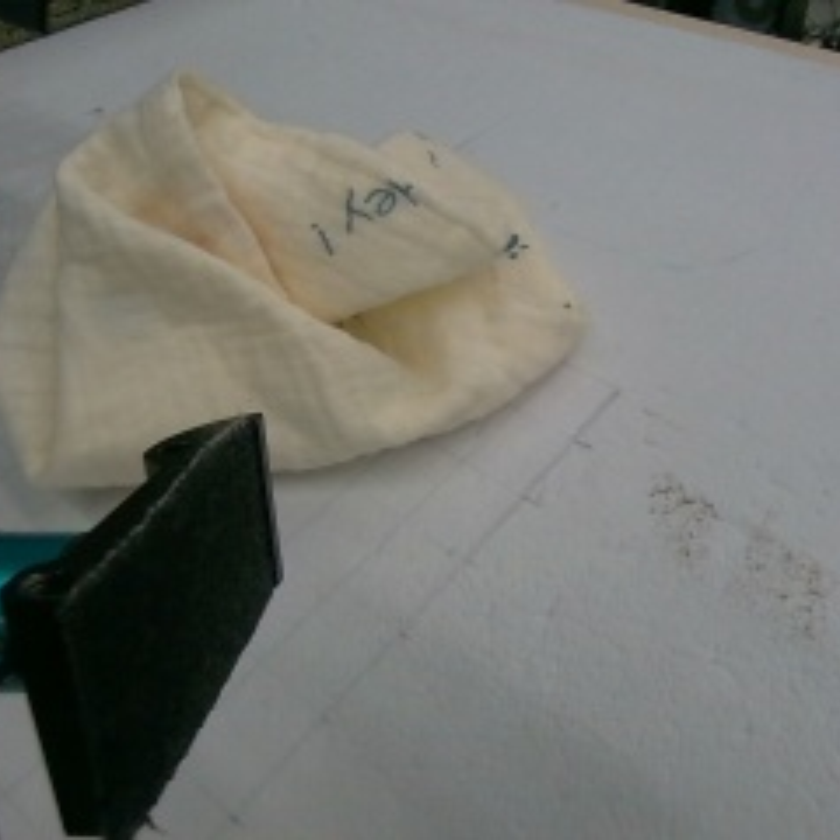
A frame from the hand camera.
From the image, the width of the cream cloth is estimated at 90 mm.
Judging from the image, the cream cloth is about 145 mm long.
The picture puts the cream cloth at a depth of 195 mm.
